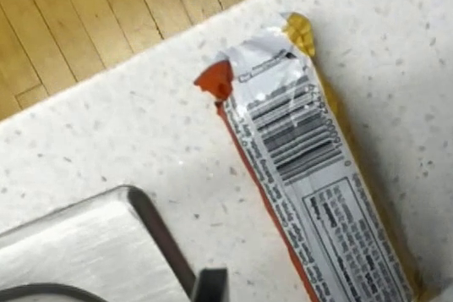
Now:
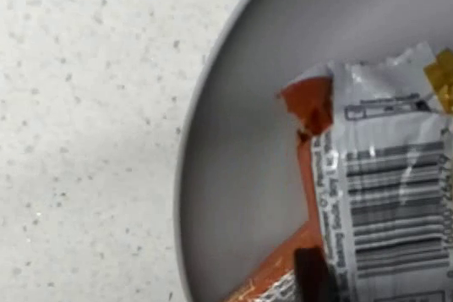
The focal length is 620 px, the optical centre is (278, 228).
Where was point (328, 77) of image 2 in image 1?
moved
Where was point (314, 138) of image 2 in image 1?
moved
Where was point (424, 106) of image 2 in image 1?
moved
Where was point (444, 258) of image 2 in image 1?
moved
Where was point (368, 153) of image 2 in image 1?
moved
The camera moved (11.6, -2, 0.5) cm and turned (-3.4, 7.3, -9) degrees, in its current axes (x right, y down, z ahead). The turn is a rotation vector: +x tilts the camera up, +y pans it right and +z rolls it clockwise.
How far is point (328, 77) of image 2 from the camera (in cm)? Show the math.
Same point in image 1: it moved, so can't triangulate
Depth ≈ 15.4 cm
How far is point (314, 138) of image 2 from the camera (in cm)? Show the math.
Same point in image 1: it moved, so can't triangulate
Depth ≈ 14.9 cm
